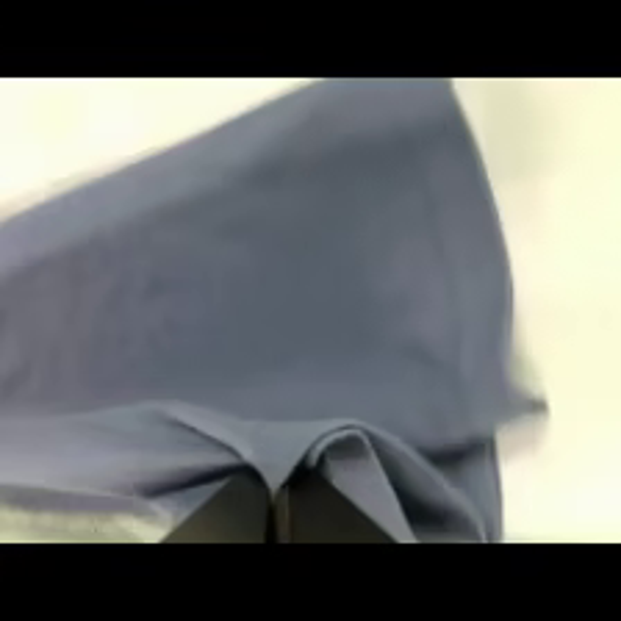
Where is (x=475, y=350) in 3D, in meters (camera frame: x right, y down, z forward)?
(0.077, 0.002, 0.236)

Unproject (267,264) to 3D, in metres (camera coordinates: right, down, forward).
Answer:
(-0.001, -0.035, 0.273)

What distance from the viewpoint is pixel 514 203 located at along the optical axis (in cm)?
22.1

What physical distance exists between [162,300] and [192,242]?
0.103 feet

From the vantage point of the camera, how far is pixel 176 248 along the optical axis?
291 millimetres

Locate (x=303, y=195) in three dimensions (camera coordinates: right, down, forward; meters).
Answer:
(0.014, -0.061, 0.261)

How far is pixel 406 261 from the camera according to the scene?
247mm

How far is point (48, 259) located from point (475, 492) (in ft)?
0.744

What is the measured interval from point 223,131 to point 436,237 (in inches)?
4.16

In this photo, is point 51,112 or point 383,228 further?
point 51,112

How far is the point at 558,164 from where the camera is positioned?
0.691 feet

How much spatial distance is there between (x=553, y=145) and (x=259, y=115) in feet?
0.383

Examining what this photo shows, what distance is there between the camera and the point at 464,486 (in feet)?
0.788

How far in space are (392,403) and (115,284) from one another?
0.475ft

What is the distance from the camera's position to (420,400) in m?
0.246

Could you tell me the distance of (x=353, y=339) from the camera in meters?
0.259

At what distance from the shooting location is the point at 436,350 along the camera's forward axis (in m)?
0.244

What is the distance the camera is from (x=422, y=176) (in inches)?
9.45

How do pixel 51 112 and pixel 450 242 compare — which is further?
pixel 51 112

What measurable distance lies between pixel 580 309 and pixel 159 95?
0.680 feet
